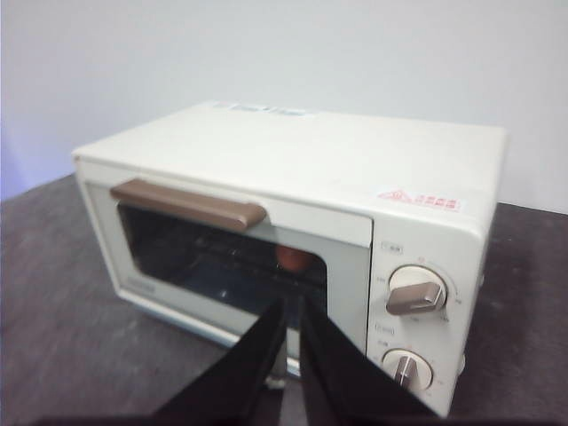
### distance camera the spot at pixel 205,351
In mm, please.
The depth is 412mm.

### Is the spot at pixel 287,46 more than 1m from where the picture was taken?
no

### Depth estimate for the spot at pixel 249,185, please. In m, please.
Approximately 0.292m.

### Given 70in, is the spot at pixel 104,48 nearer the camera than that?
yes

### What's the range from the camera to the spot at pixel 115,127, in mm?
Roughly 932mm from the viewpoint.

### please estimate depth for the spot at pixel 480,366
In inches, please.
I'd estimate 15.3in.

